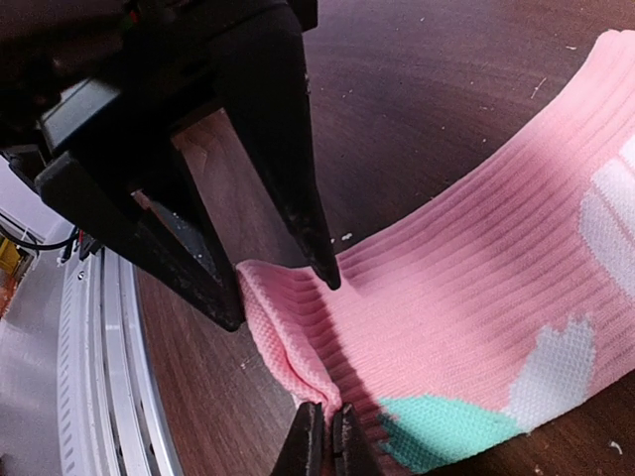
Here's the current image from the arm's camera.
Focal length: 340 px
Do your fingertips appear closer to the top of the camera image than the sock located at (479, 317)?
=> No
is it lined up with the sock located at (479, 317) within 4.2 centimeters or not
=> No
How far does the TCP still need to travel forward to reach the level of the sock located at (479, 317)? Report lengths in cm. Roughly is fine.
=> 1 centimeter
